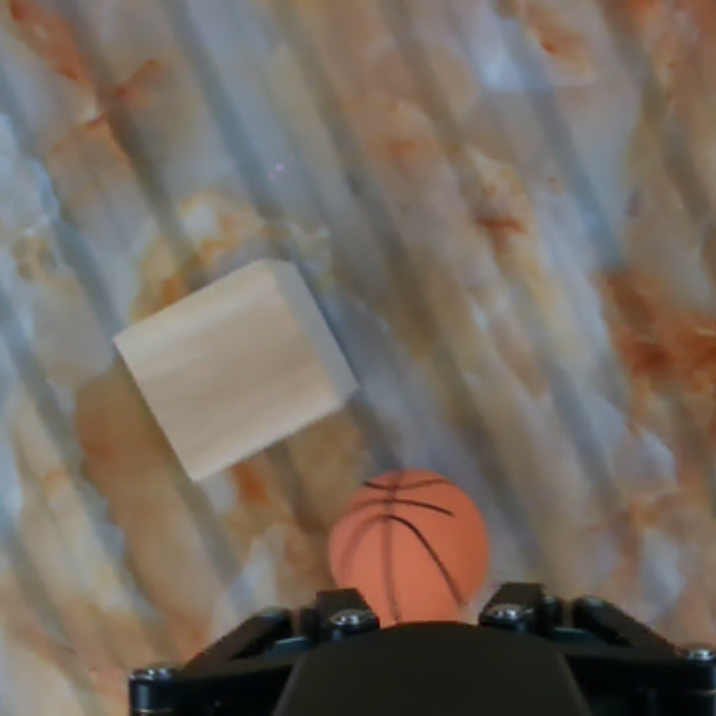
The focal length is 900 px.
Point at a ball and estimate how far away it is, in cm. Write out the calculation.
Position in the image: (408, 536)
Endpoints: (331, 554), (486, 539)
Size in the image = √((486 - 331)² + (554 - 539)²) = 156 px
True size ≈ 5.8 cm
Depth = focal length × true size / size in the image = 900 × 5.8 / 156 = 33.5 cm
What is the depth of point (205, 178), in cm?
37.3
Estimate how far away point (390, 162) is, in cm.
37.0
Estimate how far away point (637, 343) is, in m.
0.372
